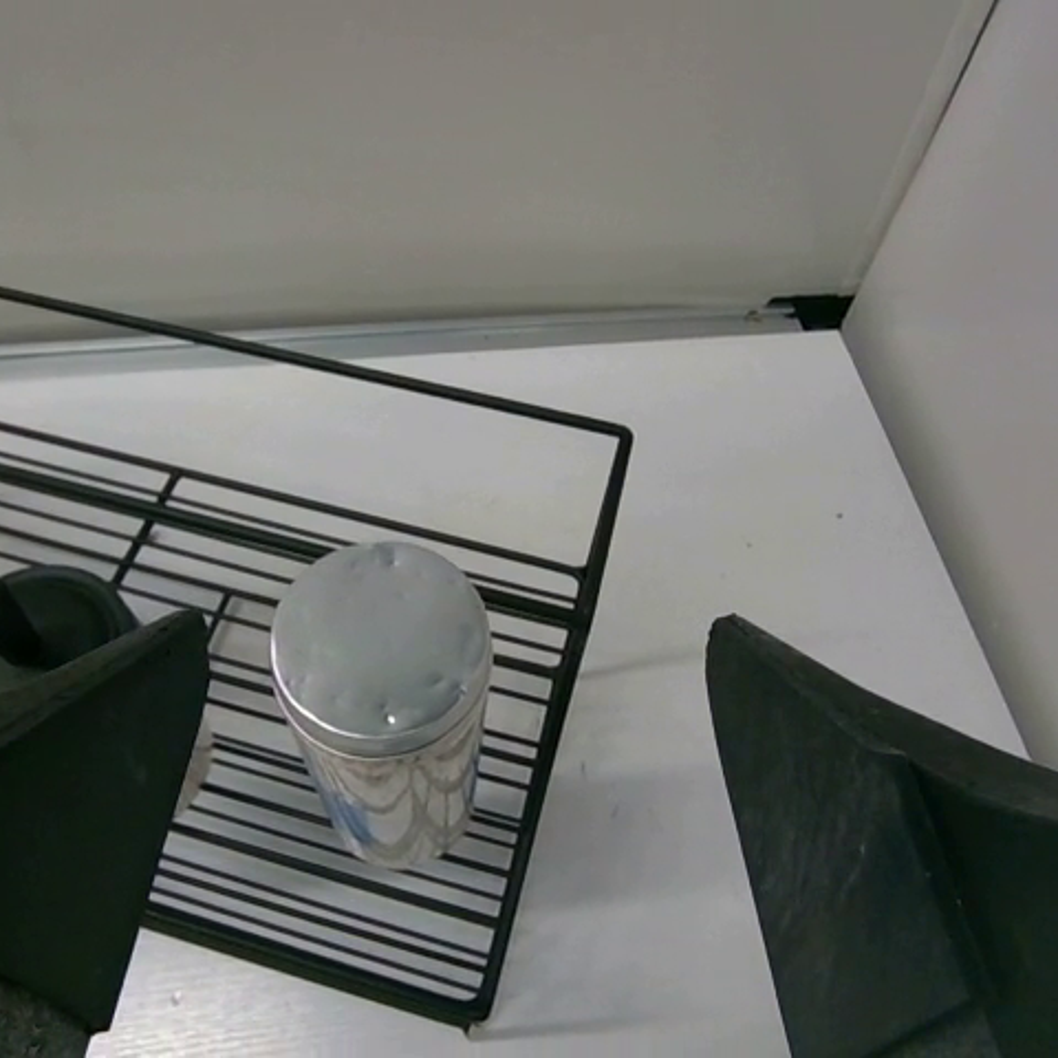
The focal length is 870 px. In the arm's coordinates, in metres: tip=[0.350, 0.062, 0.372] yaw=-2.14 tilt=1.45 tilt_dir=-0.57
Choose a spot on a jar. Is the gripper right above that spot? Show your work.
Jar: pixel (382, 638)
Spot straight below the gripper: (473, 937)
Error right in the image ≈ -0.021 m
Error up in the image ≈ 0.031 m
Image right, in the arm's axes = (cos(yaw), sin(yaw)) = (cos(-2.14), sin(-2.14)) = (-0.539, -0.842)
Image up, in the arm's axes = (-sin(yaw), cos(yaw)) = (0.842, -0.539)
Move = error right × image right + error up × image up = -0.021 × (-0.539, -0.842) + 0.031 × (0.842, -0.539) = (0.037, 0.001) m
Target = tip + move = (0.350, 0.062) + (0.037, 0.001) = (0.387, 0.063) m
Length of the move = √(0.037² + 0.001²) = 0.037 m
Lined up (within 0.02 m)? 0.037 ≥ 0.02, so no
